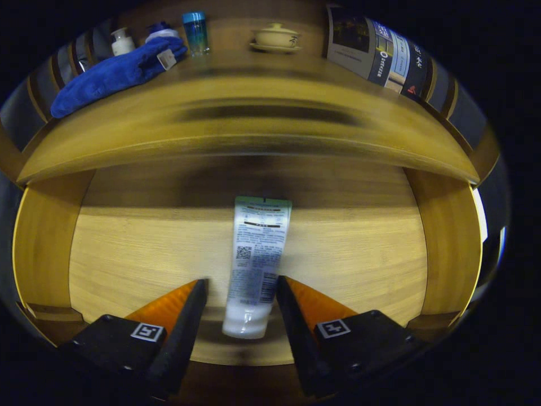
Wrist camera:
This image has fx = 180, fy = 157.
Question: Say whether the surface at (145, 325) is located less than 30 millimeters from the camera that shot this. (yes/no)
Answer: no

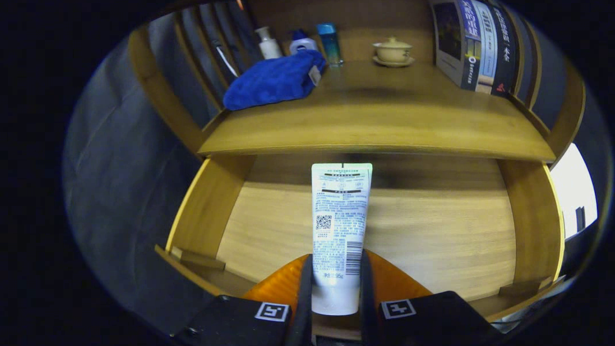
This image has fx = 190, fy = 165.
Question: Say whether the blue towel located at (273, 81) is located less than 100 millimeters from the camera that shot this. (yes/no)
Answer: no

